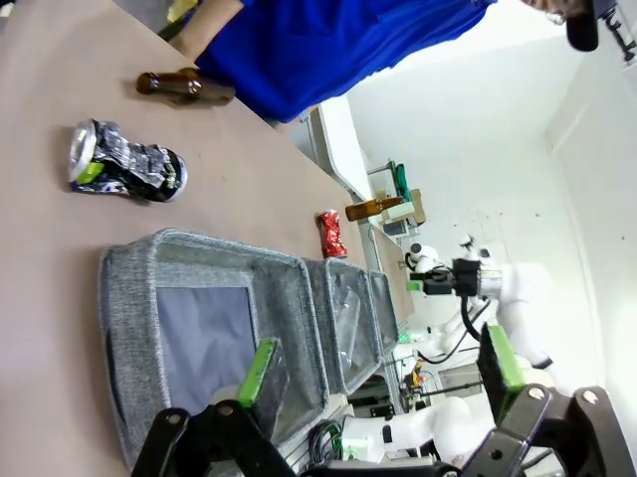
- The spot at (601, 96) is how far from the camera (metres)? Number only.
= 2.01
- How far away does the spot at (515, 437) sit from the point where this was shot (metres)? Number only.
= 0.07
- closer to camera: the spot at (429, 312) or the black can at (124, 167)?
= black can at (124, 167)
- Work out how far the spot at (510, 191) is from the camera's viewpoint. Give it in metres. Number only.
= 3.34
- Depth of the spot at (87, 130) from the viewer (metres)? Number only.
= 0.25
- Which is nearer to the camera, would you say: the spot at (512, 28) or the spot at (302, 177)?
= spot at (302, 177)
